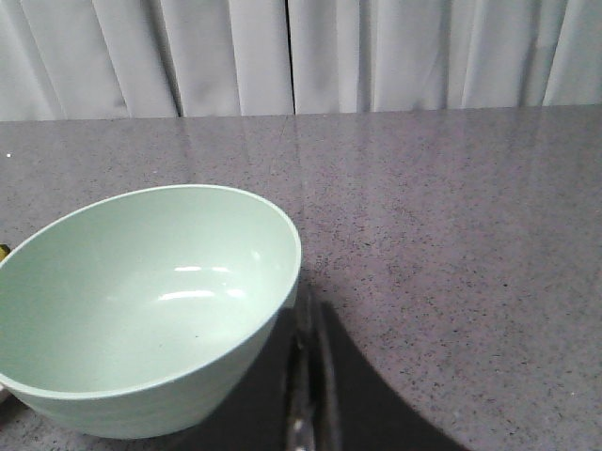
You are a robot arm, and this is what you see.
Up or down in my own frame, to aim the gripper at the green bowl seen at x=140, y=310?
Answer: down
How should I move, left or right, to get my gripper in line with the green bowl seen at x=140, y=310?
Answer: left
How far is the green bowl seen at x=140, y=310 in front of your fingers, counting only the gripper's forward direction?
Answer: 22.7 centimeters
